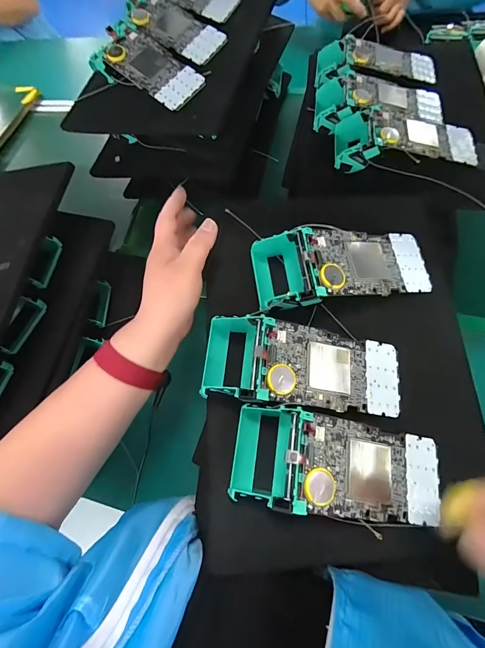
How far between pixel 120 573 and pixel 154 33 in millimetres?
613

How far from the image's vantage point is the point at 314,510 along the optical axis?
239mm

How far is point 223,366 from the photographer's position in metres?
0.313

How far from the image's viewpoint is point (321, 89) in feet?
1.554

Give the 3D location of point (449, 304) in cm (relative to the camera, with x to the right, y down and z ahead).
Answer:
(20.8, -1.9, 33.2)

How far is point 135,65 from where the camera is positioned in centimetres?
43.9

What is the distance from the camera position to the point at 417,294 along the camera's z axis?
32.9cm

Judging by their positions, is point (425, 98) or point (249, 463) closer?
point (249, 463)

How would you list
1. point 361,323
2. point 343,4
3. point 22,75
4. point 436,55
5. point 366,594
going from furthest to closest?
point 22,75
point 343,4
point 436,55
point 361,323
point 366,594

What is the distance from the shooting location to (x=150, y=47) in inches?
17.52

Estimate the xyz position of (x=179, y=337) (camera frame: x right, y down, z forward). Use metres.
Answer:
(-0.060, 0.013, 0.322)

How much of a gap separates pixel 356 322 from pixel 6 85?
4.170 ft

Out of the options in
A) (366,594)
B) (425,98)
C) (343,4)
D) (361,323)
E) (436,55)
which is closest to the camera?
(366,594)

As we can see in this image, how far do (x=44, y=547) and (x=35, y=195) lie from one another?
1.157 feet

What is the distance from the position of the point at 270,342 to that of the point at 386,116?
34.2cm

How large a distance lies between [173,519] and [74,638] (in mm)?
96

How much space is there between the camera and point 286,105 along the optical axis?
0.664 m

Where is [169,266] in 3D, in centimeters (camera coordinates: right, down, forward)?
(-6.5, -5.2, 30.1)

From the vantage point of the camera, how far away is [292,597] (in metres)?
0.233

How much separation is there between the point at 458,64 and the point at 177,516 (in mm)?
704

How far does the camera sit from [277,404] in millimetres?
269

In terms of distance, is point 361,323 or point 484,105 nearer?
point 361,323

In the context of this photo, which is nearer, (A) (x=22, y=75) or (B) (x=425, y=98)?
(B) (x=425, y=98)
